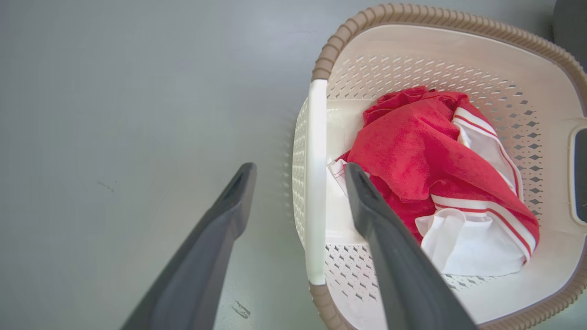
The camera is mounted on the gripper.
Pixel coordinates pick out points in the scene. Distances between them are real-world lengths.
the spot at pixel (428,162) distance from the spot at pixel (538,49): 138 mm
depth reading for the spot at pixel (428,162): 211 mm
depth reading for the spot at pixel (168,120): 256 mm
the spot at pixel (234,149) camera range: 275 mm
